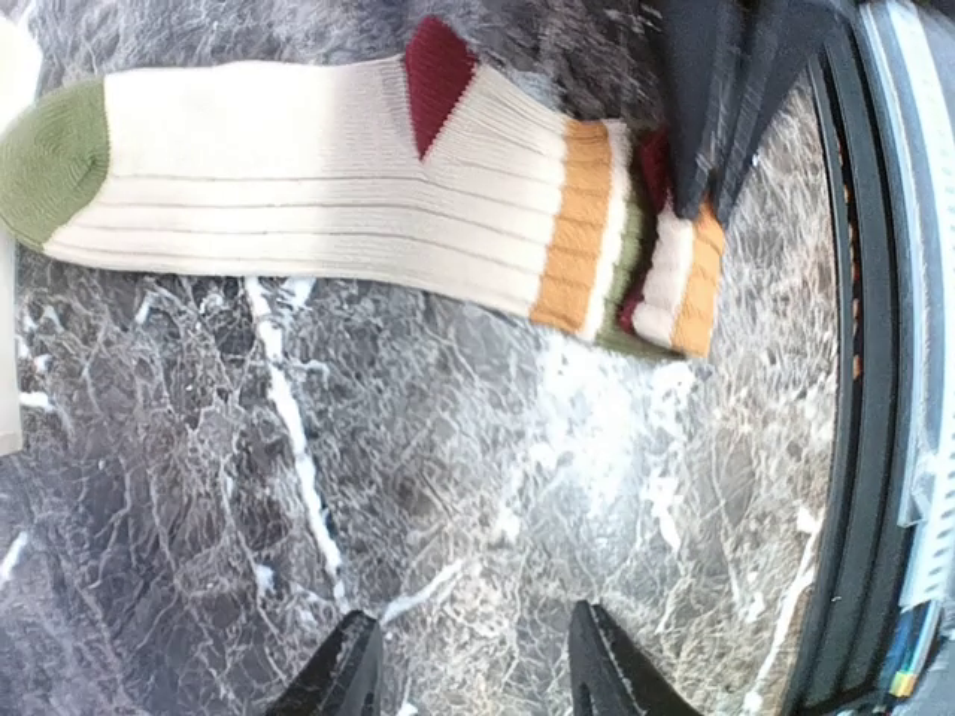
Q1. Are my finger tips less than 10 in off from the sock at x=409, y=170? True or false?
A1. True

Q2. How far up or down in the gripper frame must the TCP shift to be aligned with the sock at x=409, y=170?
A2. 3.1 in up

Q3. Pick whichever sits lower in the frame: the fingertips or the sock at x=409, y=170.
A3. The fingertips

